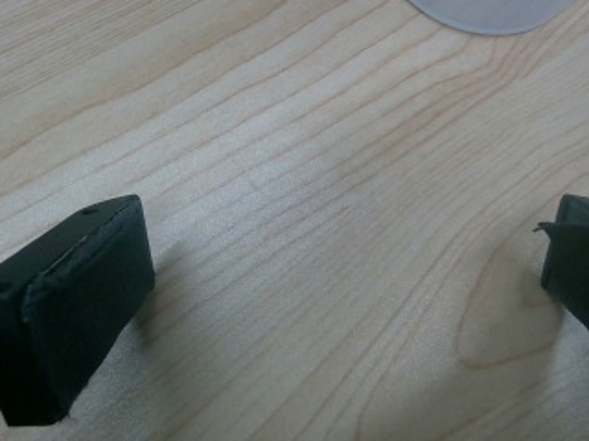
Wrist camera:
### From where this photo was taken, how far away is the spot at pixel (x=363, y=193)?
Around 105mm.

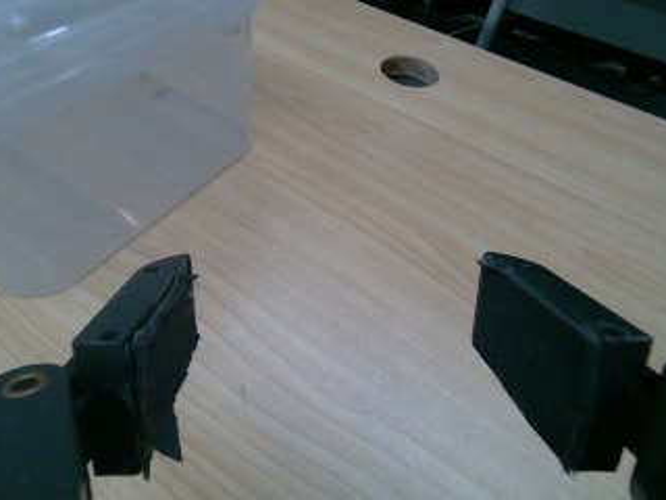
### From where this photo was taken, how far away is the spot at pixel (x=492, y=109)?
Around 360mm.

